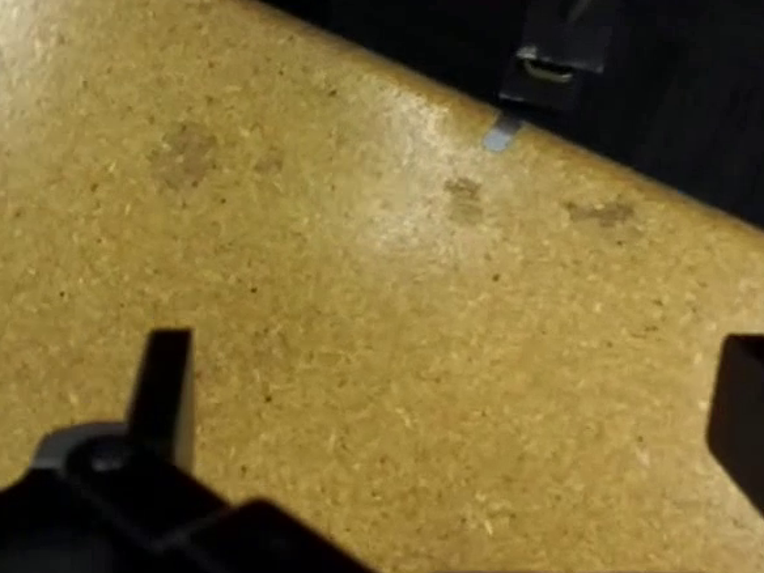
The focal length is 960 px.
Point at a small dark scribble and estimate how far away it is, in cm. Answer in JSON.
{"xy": [608, 215], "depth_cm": 27.0}
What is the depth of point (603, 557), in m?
0.267
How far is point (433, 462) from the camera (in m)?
0.269
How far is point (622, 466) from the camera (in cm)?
26.7
